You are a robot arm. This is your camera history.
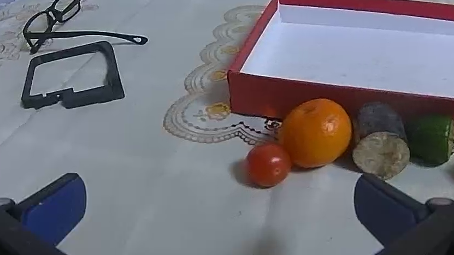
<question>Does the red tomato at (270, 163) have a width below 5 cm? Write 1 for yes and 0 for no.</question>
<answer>1</answer>
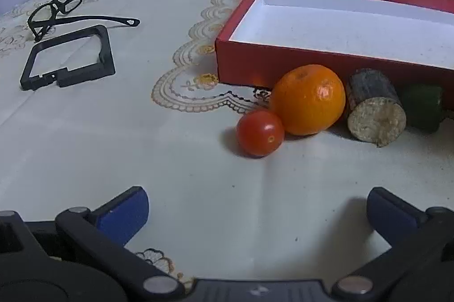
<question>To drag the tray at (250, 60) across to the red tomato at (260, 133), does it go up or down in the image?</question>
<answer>down</answer>
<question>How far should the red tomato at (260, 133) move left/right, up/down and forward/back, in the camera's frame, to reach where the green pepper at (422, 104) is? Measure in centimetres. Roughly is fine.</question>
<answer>right 10, up 2, forward 2</answer>
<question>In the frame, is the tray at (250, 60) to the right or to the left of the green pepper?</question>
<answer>left</answer>
